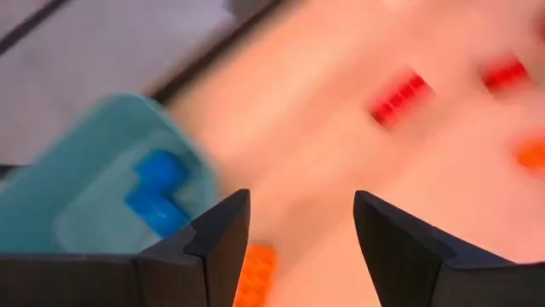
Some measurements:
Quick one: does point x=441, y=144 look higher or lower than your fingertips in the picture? higher
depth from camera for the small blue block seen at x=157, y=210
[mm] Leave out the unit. 272
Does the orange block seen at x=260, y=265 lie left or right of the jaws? left
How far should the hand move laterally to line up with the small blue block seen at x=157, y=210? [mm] left by 127
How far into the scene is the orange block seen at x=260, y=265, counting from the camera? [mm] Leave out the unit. 282
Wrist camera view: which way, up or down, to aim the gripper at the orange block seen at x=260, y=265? down
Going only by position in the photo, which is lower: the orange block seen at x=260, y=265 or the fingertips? the orange block seen at x=260, y=265
